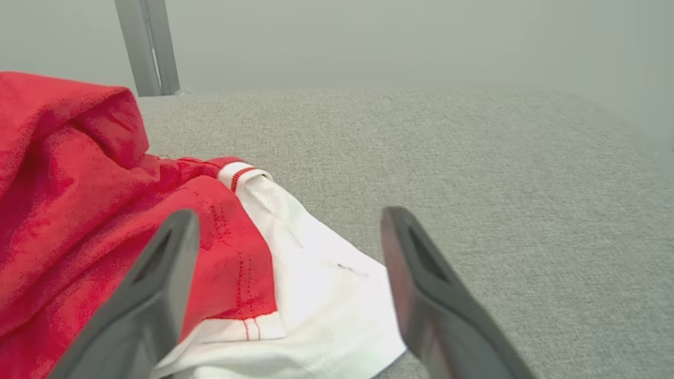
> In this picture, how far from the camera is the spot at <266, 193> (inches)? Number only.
9.9
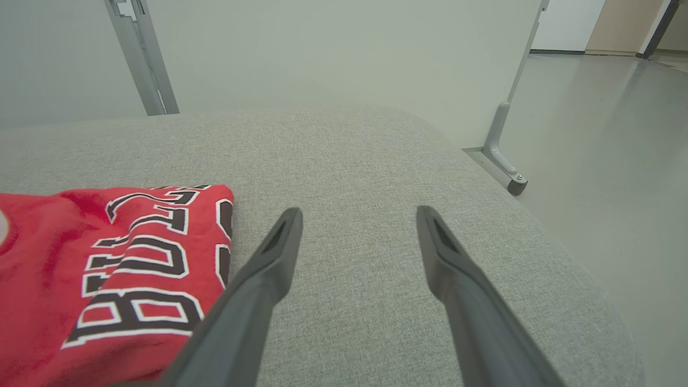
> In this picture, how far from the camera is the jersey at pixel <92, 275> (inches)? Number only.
6.2
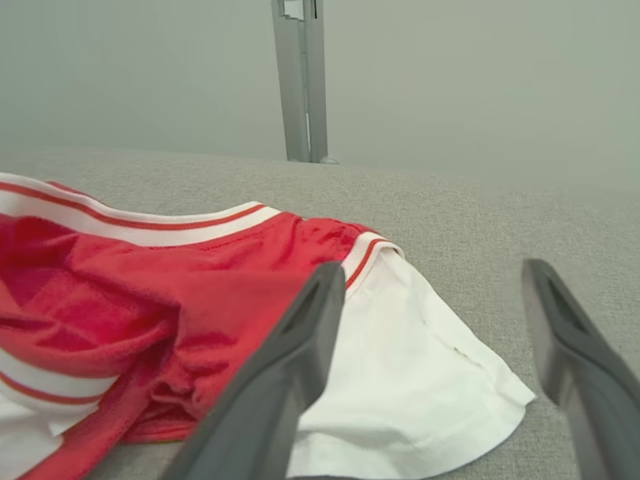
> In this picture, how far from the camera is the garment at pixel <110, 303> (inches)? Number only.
8.4
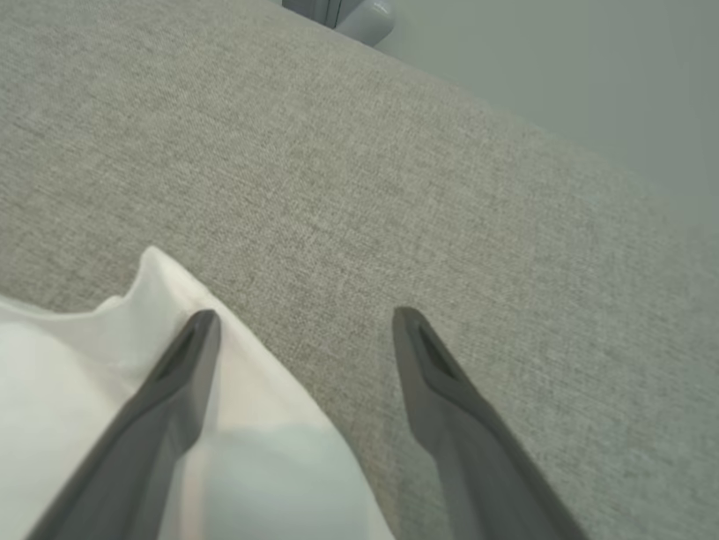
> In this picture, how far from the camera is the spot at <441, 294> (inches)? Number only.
5.2
